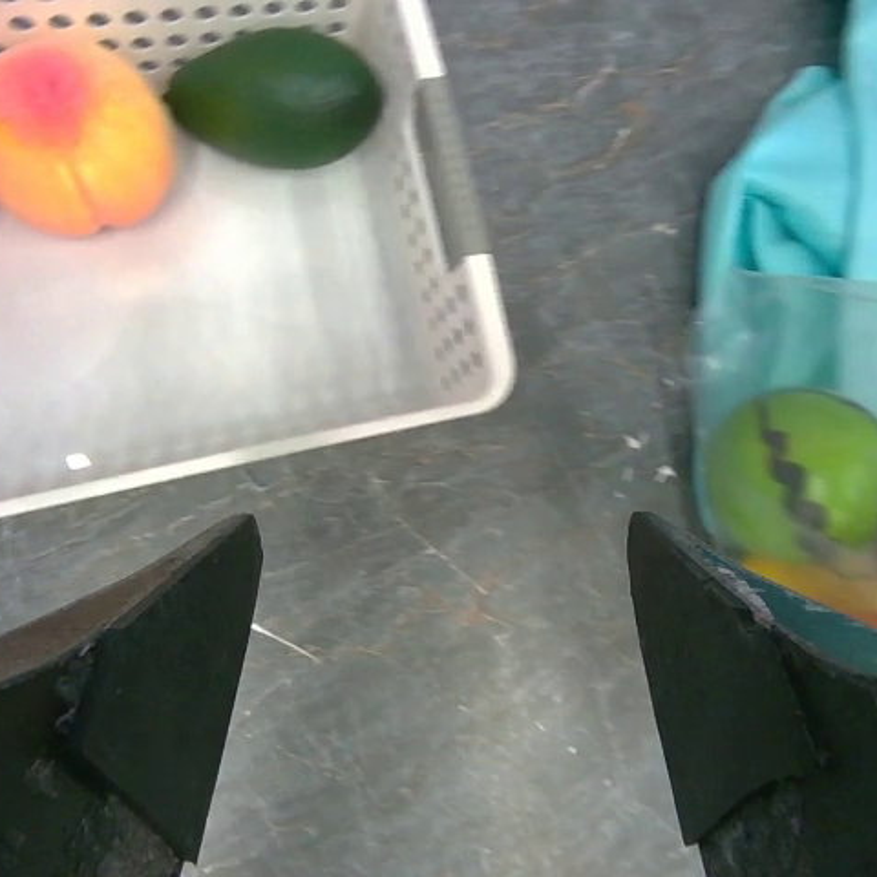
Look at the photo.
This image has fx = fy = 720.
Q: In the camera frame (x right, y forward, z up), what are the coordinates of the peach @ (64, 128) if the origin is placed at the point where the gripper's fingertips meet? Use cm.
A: (-15.1, 13.0, 14.1)
